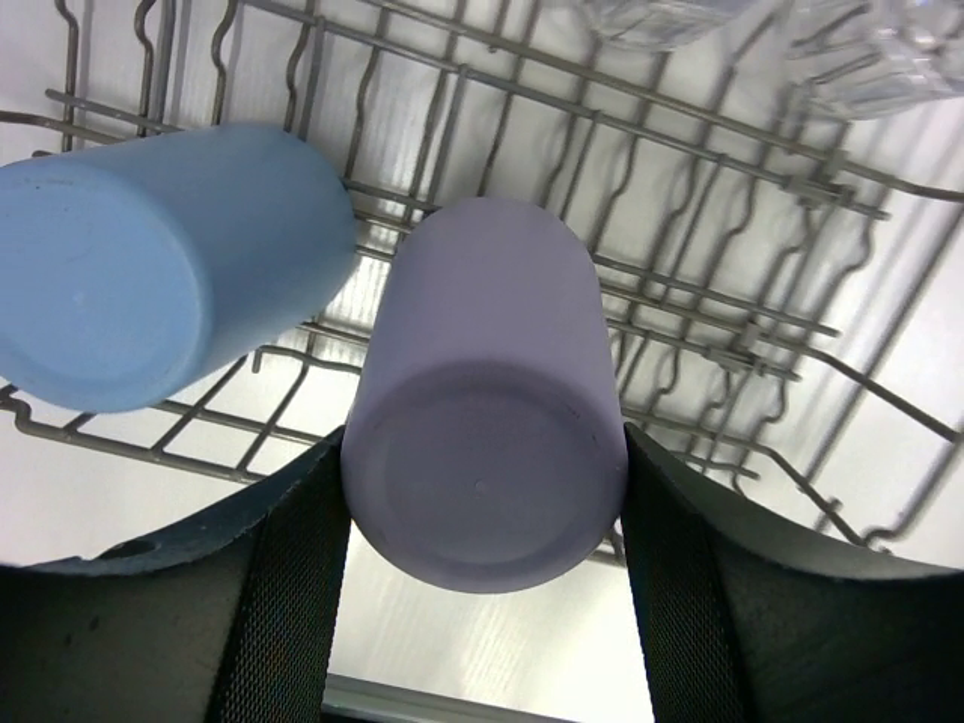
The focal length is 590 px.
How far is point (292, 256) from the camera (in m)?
0.186
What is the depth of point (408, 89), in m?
0.246
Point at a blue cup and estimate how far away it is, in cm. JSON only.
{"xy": [161, 255], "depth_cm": 13.1}
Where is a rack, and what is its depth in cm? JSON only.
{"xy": [443, 104], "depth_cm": 24.8}
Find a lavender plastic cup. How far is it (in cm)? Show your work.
Position in the image: (484, 451)
Edge pixels: (357, 395), (615, 395)
Size in pixels = 615 - 357 = 258 px
Actual size ≈ 5.4 cm
Depth = focal length · actual size / size in pixels = 590 · 5.4 / 258 = 12.3 cm
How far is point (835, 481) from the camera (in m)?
0.324
